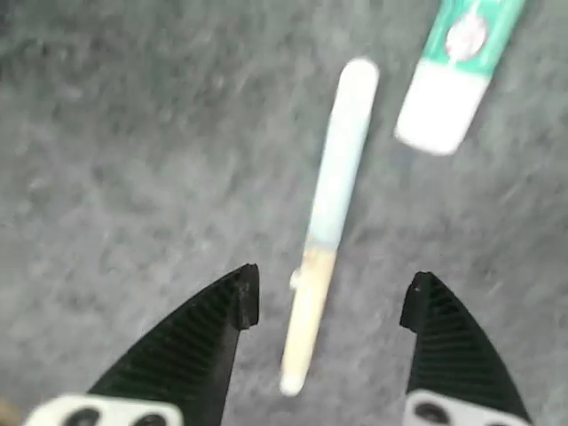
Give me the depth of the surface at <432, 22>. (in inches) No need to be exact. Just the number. 5
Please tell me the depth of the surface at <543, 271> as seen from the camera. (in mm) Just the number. 167
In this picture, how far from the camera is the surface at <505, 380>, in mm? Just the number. 83
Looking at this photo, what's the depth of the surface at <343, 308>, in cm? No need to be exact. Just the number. 18
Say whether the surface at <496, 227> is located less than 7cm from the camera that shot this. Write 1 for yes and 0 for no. 0
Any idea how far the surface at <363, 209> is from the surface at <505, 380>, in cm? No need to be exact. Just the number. 9
